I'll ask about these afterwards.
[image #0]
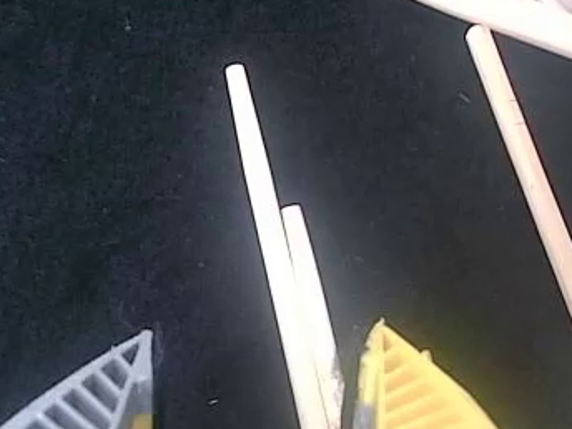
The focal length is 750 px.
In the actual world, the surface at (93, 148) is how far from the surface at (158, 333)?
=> 4.6 cm.
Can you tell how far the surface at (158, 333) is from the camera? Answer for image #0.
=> 16.2 cm.
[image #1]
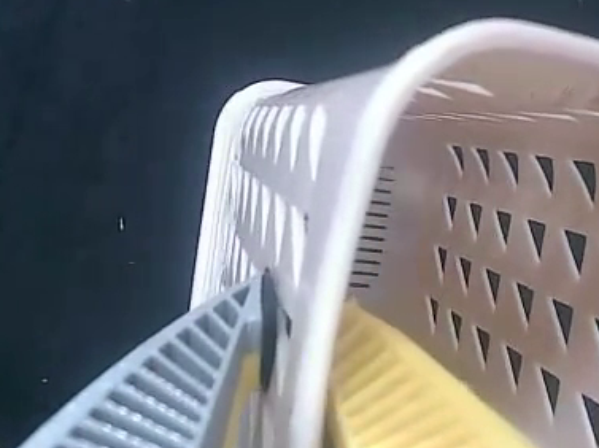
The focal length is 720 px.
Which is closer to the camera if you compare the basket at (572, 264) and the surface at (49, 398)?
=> The basket at (572, 264).
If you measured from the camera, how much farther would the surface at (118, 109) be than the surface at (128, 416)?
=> 20.4 cm.
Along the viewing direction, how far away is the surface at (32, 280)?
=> 28.2 cm.
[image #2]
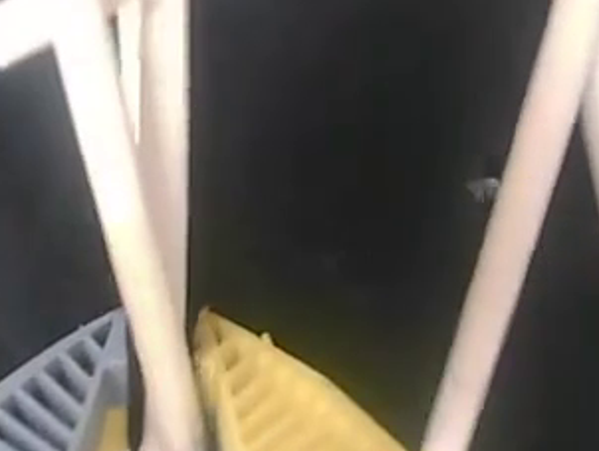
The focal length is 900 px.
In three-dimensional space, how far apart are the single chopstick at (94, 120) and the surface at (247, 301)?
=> 3.9 cm.
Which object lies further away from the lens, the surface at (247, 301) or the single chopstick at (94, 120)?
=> The surface at (247, 301).
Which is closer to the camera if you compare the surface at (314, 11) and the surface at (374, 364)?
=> The surface at (314, 11).
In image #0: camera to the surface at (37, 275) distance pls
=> 16.3 cm.
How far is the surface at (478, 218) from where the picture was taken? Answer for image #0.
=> 17.8 cm.
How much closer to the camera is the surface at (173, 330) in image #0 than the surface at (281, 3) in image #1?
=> 15.1 cm.
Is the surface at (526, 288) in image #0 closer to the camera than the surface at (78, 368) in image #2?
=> Nope.
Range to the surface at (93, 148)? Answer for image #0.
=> 17.3 cm.
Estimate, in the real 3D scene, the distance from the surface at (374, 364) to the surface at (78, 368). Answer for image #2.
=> 4.5 cm.
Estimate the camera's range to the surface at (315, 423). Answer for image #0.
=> 15.7 cm.
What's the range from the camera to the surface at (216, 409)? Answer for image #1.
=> 9.6 cm.
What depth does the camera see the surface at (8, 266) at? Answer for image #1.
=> 28.2 cm.
